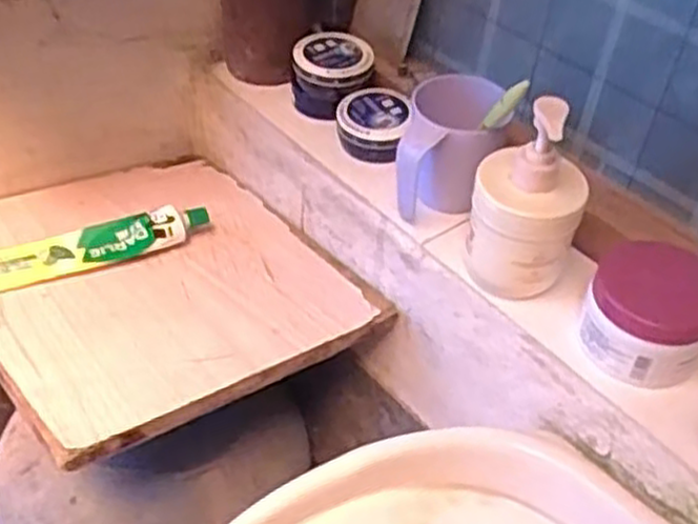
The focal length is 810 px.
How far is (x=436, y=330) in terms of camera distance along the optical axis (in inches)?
26.31

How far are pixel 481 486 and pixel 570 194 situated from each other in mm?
215

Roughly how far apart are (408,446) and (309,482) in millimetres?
72

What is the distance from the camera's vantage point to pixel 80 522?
713mm

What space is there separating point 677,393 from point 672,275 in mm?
82

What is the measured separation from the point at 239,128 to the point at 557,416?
41.8cm

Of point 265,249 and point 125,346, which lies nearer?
point 125,346

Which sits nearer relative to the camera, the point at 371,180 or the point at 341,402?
the point at 371,180

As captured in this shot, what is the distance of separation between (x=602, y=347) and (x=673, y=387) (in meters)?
0.059

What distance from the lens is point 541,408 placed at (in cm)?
59.5

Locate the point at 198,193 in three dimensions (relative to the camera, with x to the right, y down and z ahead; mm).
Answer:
(-157, -72, 852)

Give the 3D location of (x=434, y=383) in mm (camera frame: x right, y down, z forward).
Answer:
(74, 105, 702)

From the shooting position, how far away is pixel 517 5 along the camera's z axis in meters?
0.690

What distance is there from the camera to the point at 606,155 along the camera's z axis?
653 mm

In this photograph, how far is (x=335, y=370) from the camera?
0.823m

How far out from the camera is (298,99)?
76.1 cm

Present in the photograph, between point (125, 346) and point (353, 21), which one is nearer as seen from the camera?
point (125, 346)

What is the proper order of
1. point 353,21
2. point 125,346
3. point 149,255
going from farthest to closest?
point 353,21 → point 149,255 → point 125,346

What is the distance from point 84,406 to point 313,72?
351 mm

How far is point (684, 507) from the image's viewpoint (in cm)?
52.0

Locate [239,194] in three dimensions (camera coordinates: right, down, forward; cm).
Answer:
(-11.2, -6.9, 83.0)

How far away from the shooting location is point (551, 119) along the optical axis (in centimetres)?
51.2

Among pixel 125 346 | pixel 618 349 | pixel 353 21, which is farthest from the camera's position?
pixel 353 21
